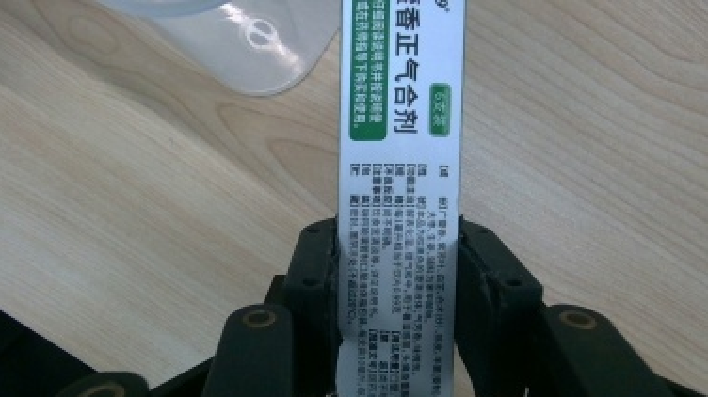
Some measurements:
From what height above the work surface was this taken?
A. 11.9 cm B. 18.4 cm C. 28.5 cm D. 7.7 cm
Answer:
B
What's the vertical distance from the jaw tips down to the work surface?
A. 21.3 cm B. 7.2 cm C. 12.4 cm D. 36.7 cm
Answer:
B
